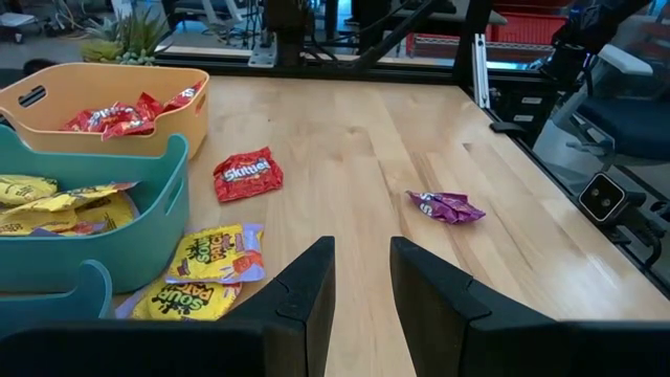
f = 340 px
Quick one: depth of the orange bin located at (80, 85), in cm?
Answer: 45.6 cm
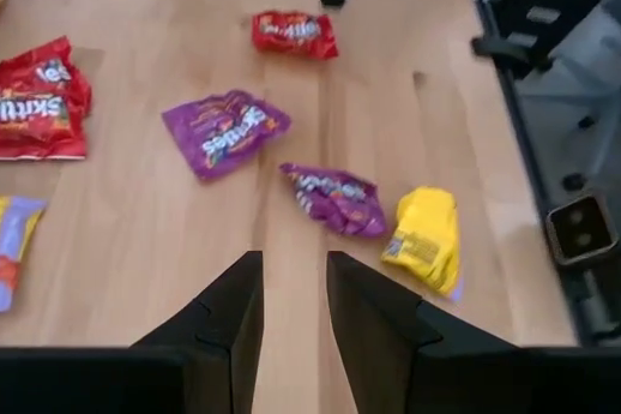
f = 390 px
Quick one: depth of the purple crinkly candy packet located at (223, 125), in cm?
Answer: 30.1 cm
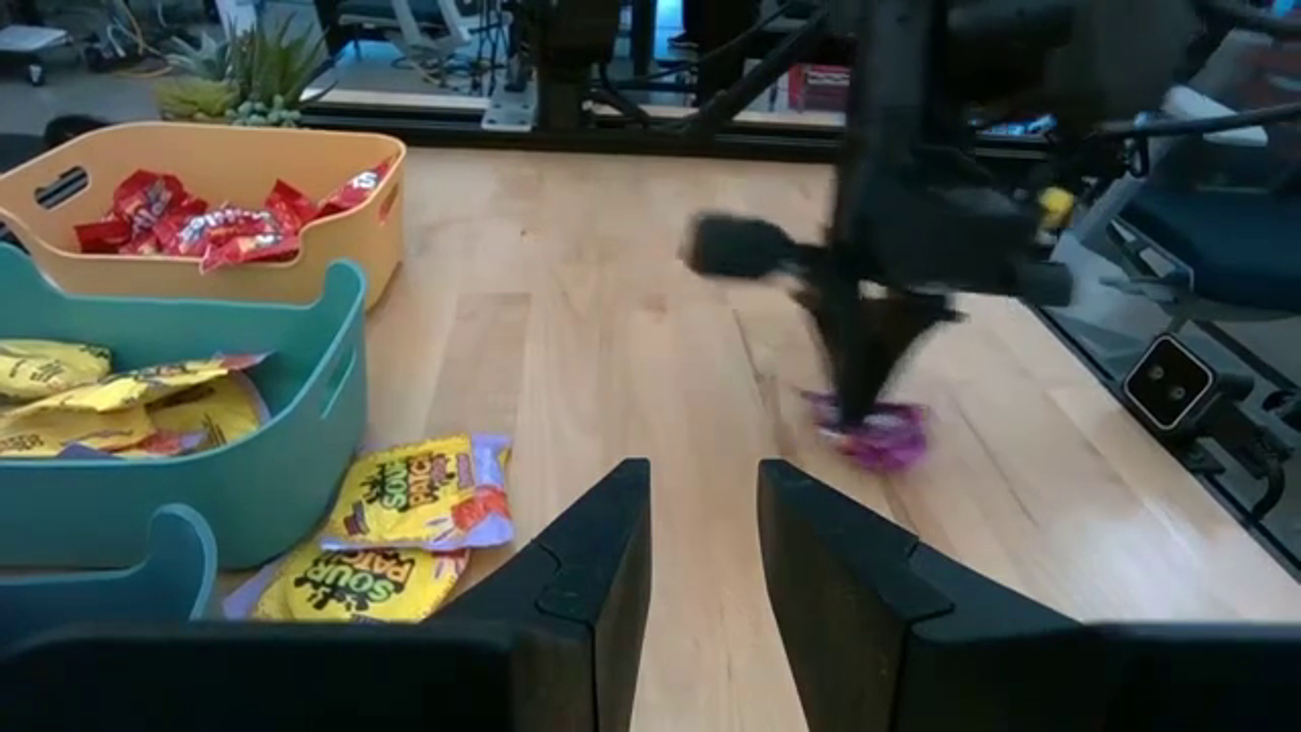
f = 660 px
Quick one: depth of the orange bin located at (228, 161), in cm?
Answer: 46.1 cm
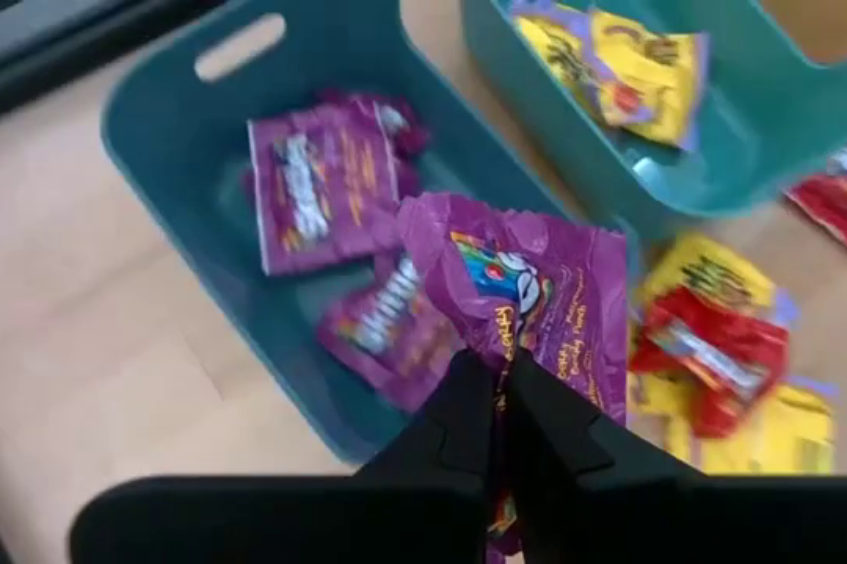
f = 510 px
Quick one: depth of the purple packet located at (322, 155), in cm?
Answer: 26.1 cm
